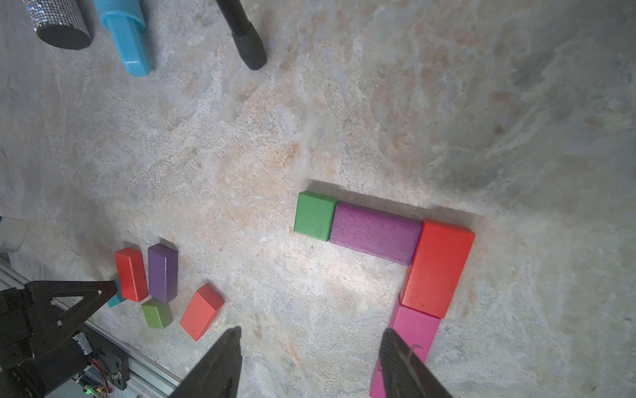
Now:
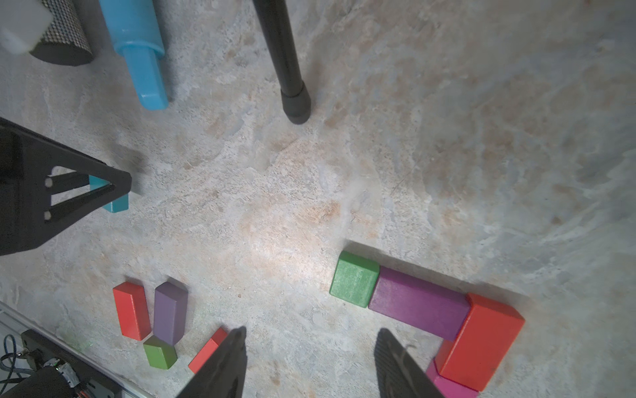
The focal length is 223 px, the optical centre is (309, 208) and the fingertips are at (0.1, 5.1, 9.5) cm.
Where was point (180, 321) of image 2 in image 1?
[172, 280]
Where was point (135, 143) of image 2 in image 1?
[128, 113]
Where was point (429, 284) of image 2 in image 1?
[387, 214]
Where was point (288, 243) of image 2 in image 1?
[258, 190]
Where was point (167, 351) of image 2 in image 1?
[161, 310]
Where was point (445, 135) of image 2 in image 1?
[385, 60]
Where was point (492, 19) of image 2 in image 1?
out of view
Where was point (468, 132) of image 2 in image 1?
[405, 53]
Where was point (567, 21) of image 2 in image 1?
out of view
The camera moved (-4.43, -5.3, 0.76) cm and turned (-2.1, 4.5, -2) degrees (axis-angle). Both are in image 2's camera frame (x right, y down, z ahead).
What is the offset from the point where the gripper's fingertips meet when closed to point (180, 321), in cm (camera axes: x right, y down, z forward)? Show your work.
Match in image 1: (172, 280)
Lens distortion: small
Without the rotation = (172, 280) rotated by (2.1, -4.5, 2) degrees = (146, 269)
Shift in y = 269 - 321 = -52 px
Pixels from centre = 269 - 208 = 61 px
Depth = (focal length · move down - pixels from centre · move ahead) / shift = (223 · (-5.3) - 61 · 0.76) / (-52) = (-1181.9 - 46.36) / (-52) = -1228.26 / (-52) = 23.6 cm
Right of the camera ≈ -13.5 cm
Down from the camera ≈ 11.1 cm
From the fingertips = (right, down, depth) - fingertips = (-13.5, 11.1, 23.6) - (0.1, 5.1, 9.5) = (-13.6, 6.0, 14.1) cm
Between the fingers? no
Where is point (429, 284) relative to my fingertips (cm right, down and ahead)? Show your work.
Match in image 1: (387, 214)
Lens distortion: small
Without the rotation = (387, 214) rotated by (2.1, -4.5, 2) degrees = (368, 208)
Shift in y = 208 - 284 = -76 px
Pixels from centre = 208 - 208 = 0 px
Depth = (focal length · move down - pixels from centre · move ahead) / shift = (223 · (-5.3) - 0 · 0.76) / (-76) = (-1181.9 - 0) / (-76) = -1181.9 / (-76) = 15.6 cm
Right of the camera ≈ 8.5 cm
Down from the camera ≈ 4.9 cm
From the fingertips = (right, down, depth) - fingertips = (8.5, 4.9, 15.6) - (0.1, 5.1, 9.5) = (8.4, -0.2, 6.1) cm
Between the fingers? no
